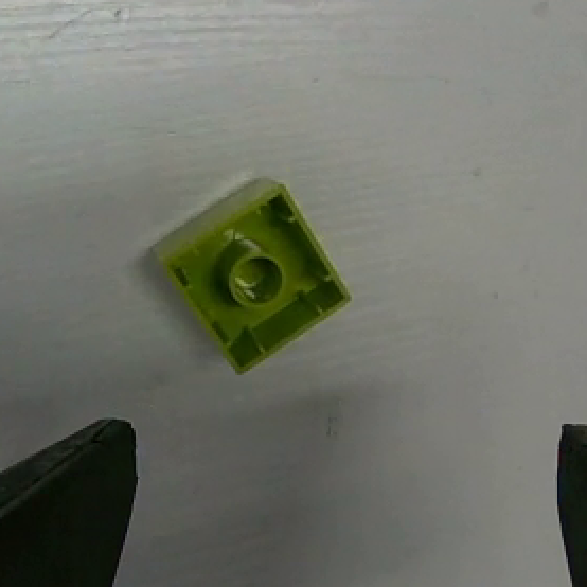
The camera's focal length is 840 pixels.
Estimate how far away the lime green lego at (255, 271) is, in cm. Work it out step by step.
Physical size ≈ 3.2 cm
Edges: (195, 311), (312, 234)
Size in the image = sqrt((312 - 195)^2 + (311 - 234)^2) = 140 px
Distance from the camera = focal length * physical size / size in the image = 840 * 3.2 / 140 = 19.2 cm
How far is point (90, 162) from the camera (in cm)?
18.7
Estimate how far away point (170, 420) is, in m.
0.211
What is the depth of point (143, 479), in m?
0.213
